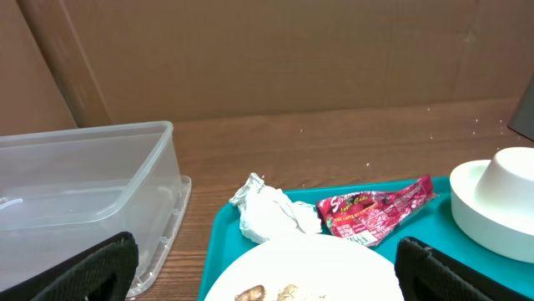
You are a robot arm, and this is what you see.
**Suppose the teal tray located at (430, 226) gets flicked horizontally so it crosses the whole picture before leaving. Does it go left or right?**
left

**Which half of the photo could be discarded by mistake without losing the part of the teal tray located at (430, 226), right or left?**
left

